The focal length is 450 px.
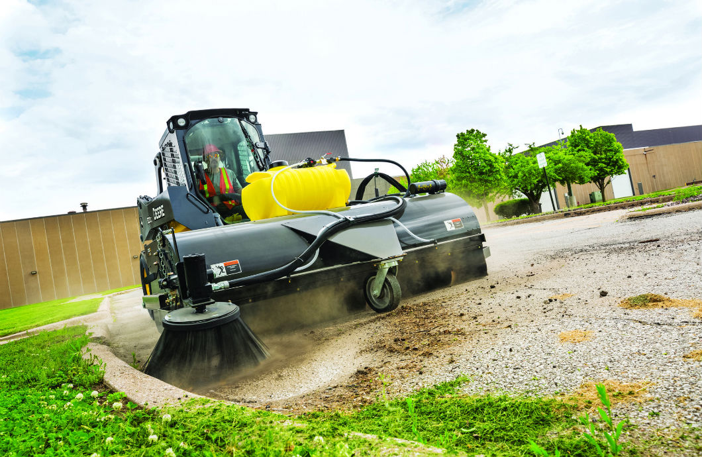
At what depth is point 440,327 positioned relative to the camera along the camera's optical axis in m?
3.67

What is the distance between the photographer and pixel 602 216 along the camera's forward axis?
13.4 metres

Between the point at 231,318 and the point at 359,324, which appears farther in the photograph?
the point at 359,324

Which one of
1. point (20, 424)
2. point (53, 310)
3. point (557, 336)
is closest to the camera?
point (20, 424)

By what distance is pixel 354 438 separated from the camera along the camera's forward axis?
1.71 metres

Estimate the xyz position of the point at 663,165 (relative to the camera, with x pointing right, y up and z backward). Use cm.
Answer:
(3484, 698, -4975)

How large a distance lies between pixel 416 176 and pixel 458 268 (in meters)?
32.6

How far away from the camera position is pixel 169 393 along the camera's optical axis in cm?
247

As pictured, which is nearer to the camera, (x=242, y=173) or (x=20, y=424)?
(x=20, y=424)

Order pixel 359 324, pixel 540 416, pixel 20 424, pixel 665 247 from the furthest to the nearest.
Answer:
pixel 665 247 > pixel 359 324 > pixel 20 424 > pixel 540 416

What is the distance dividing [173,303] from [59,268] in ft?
87.9

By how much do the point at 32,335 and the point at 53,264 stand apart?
2262cm

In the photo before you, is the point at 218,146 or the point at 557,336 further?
the point at 218,146

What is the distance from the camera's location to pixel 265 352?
3395 mm

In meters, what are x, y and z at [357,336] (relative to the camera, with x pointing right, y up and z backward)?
(0.06, -0.94, -3.91)

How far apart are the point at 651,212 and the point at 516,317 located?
8.59 metres

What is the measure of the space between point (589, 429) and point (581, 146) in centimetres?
3526

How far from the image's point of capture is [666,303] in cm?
308

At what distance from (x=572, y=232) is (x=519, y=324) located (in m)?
7.74

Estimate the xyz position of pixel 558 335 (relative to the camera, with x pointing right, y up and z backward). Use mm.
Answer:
(1309, -674, -2811)

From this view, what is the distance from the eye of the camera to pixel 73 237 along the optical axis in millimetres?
26219

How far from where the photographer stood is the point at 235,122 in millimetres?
6543

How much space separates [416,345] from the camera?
3277 mm
